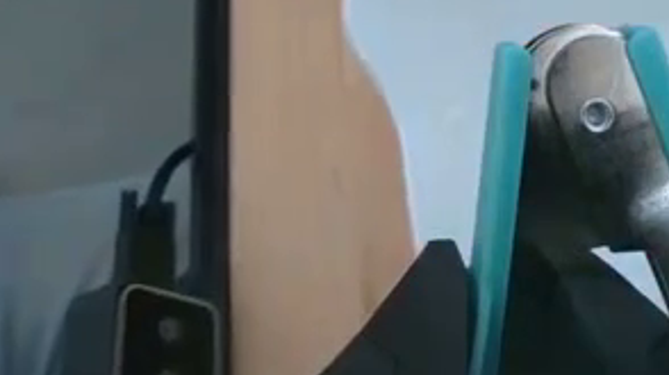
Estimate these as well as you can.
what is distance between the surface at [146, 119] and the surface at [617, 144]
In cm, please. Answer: Approximately 150 cm
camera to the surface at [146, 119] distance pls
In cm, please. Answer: Approximately 153 cm
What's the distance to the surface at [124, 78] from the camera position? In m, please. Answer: Approximately 1.62 m
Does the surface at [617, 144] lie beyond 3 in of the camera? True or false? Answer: True
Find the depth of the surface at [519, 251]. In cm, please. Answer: Approximately 10 cm
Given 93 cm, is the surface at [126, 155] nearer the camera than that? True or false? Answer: False
